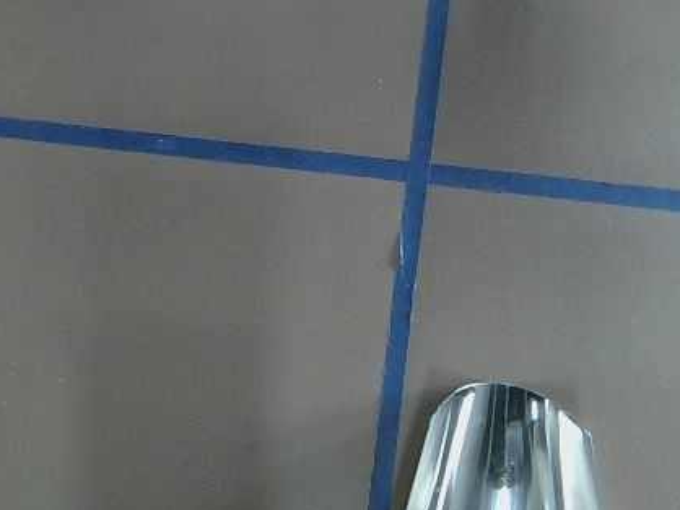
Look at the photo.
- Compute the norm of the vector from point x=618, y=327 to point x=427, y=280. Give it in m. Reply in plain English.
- They're about 0.090 meters apart.
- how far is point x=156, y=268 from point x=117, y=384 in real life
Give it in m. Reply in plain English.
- Straight line: 0.058 meters.
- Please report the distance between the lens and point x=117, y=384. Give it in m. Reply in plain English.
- Looks like 0.355 meters.
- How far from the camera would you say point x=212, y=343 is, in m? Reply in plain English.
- Close to 0.354 meters.
